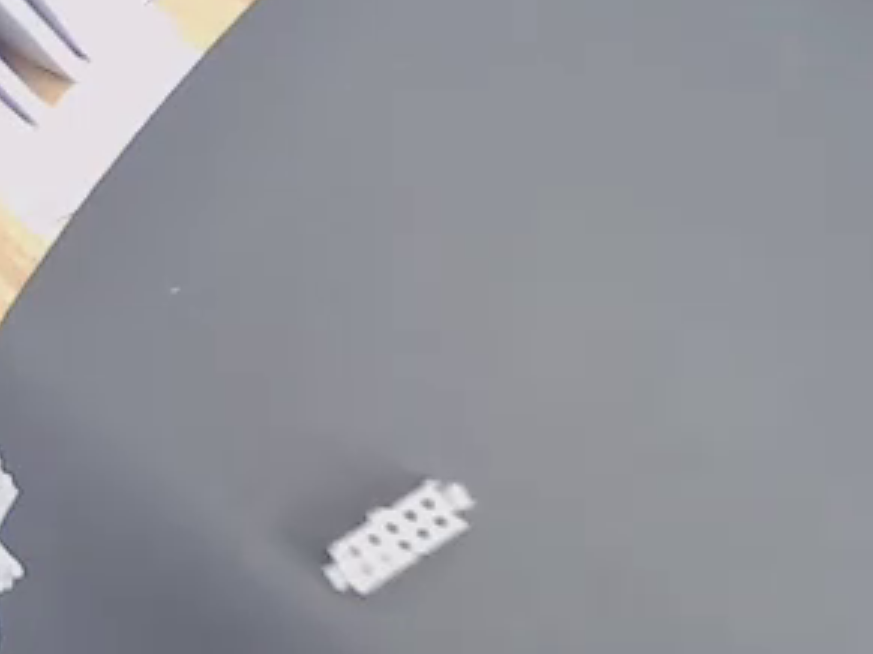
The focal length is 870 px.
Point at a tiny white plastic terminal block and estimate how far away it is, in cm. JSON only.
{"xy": [400, 538], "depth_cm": 15.6}
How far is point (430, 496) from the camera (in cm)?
15.7
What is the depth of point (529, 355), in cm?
18.1
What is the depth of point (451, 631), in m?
0.176
